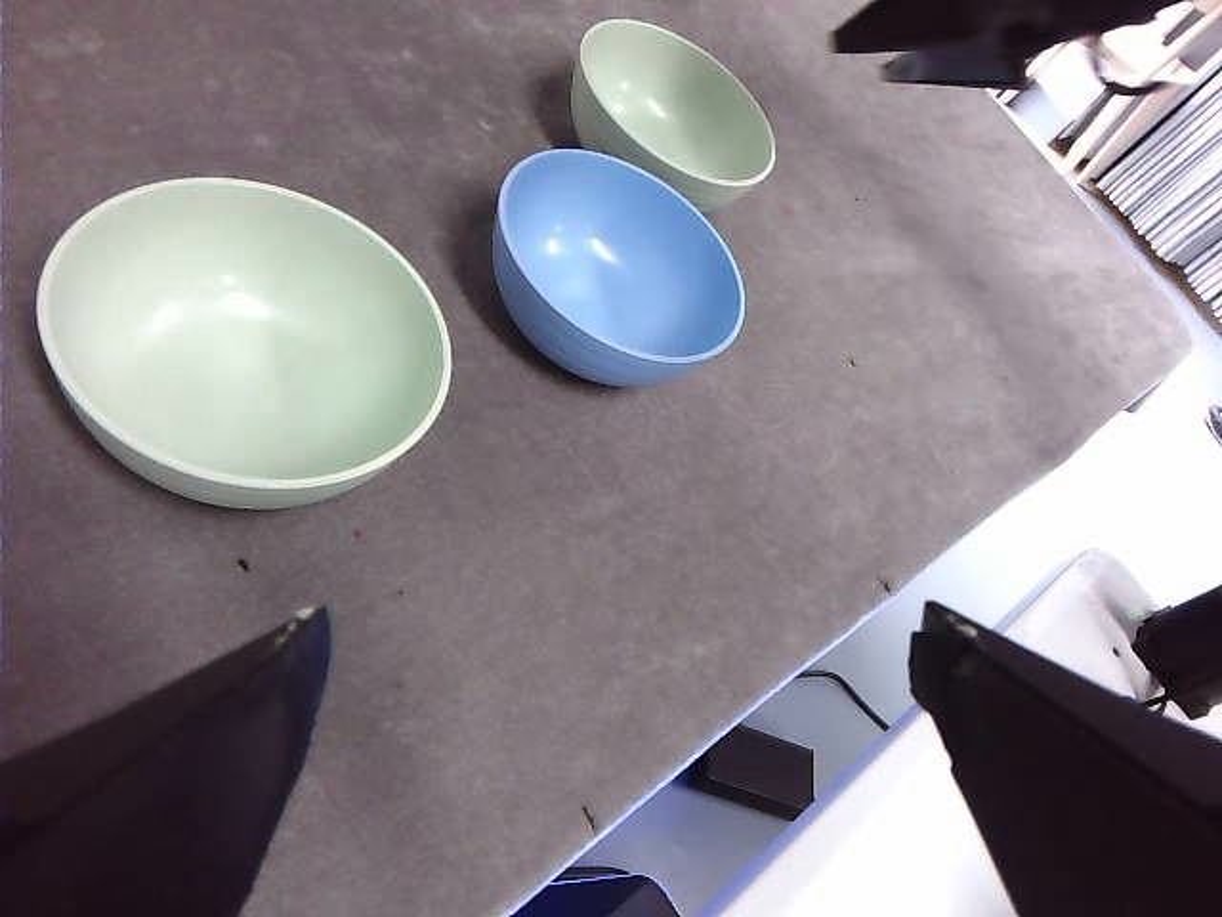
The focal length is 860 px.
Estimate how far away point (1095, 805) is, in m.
0.06
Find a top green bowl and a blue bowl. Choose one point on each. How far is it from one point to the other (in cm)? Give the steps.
Top green bowl: at (659, 106), depth ≈ 61.5 cm
Blue bowl: at (617, 277), depth ≈ 50.0 cm
Difference in the image plane ≈ 14.8 cm
Depth difference = 61.5 - 50.0 = 11.5 cm
Straight-line distance = sqrt(difference in the image plane^2 + depth difference^2) = sqrt(14.8^2 + 11.5^2) = 18.7 cm
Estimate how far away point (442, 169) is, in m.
0.49
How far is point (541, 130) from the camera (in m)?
0.55
